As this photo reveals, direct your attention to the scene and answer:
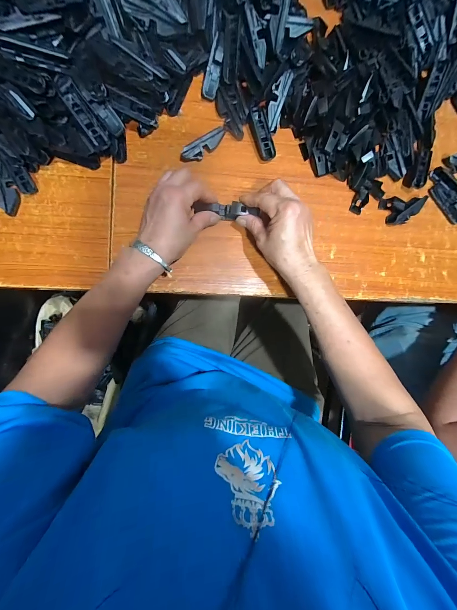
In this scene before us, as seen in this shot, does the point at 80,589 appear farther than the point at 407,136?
No

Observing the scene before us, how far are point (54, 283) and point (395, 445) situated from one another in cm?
45.7

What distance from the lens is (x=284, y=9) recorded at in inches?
12.77

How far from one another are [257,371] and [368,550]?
0.303 m

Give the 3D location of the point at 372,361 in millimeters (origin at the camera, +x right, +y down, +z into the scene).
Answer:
(178, 69, 308)

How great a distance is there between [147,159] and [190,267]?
169mm

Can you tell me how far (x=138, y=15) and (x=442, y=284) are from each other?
57.1cm

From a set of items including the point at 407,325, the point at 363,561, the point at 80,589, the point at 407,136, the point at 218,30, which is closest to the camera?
the point at 80,589

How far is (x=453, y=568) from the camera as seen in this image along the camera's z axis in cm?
16.2

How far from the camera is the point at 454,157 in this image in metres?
0.413

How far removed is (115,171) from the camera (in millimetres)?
358

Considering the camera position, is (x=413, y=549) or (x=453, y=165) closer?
(x=413, y=549)

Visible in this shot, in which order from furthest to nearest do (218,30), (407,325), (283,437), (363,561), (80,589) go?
1. (407,325)
2. (218,30)
3. (283,437)
4. (363,561)
5. (80,589)

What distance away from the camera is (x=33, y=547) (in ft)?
0.492

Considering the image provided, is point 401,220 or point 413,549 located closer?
point 413,549

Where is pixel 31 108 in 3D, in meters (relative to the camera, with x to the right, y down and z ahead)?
(-0.232, -0.230, 0.293)

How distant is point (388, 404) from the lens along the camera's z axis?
0.948 feet

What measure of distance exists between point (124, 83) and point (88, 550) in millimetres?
451

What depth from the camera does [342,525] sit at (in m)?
0.183

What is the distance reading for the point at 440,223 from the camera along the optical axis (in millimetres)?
420

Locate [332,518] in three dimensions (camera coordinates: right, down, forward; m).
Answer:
(0.078, 0.161, 0.188)

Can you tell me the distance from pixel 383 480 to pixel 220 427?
165 mm

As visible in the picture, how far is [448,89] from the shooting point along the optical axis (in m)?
0.423
